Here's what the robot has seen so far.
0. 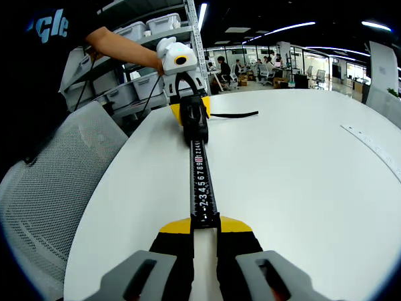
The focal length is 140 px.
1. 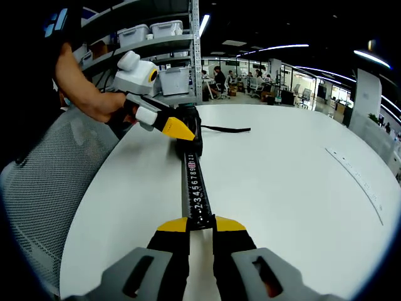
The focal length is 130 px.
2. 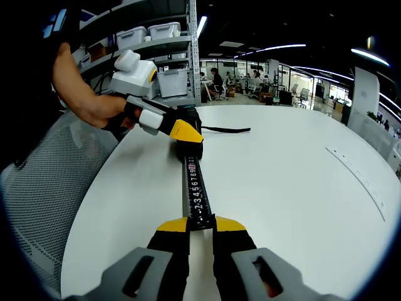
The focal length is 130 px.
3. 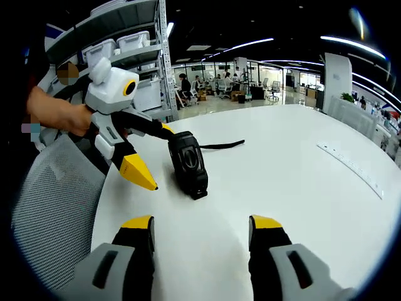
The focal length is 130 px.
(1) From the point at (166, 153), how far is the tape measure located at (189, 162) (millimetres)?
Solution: 165 millimeters
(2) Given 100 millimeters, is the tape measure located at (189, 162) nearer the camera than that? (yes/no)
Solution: no
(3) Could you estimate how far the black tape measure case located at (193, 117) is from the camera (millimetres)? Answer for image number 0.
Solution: 238 millimeters
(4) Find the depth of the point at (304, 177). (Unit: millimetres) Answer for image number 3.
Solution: 200 millimeters
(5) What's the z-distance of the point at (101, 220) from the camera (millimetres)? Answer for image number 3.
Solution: 162 millimeters
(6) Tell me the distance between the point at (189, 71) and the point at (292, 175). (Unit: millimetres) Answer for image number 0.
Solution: 289 millimeters
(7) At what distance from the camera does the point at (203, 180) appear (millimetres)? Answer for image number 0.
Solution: 163 millimeters
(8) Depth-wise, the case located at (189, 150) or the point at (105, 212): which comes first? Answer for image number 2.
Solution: the point at (105, 212)
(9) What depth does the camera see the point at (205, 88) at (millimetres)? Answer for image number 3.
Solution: 5454 millimeters
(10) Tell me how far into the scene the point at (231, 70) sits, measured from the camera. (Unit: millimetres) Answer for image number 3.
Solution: 5221 millimeters
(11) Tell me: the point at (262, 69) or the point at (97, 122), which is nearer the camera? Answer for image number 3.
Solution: the point at (97, 122)
